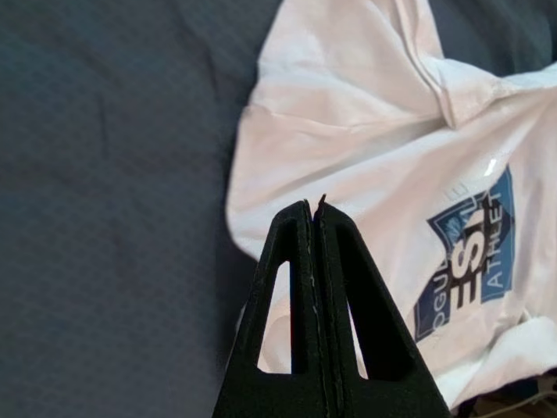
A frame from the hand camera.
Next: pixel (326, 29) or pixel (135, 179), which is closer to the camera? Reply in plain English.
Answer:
Pixel (135, 179) is the nearer one.
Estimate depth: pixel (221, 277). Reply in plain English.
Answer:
Estimated at 0.299m.
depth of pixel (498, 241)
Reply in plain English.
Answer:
That's 0.436m.
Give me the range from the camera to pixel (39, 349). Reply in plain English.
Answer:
Approximately 0.244m.
